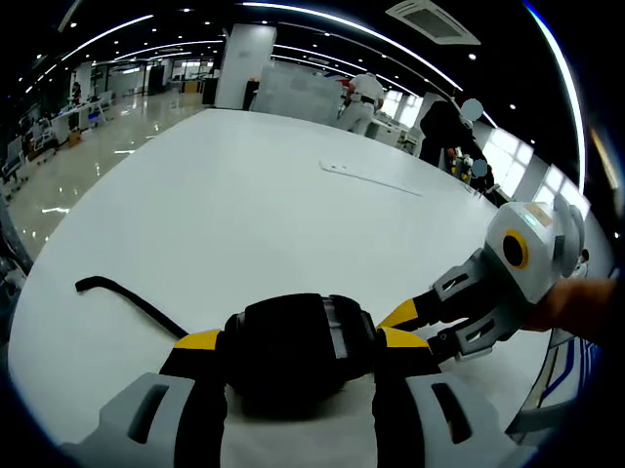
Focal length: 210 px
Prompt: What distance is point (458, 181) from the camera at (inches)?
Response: 42.1

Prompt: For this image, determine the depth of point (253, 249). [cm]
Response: 22.2

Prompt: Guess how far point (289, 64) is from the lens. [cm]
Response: 449.3

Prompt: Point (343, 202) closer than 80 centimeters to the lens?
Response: Yes

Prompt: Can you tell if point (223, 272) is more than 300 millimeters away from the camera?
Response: No

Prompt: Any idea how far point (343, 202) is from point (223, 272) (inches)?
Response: 9.4

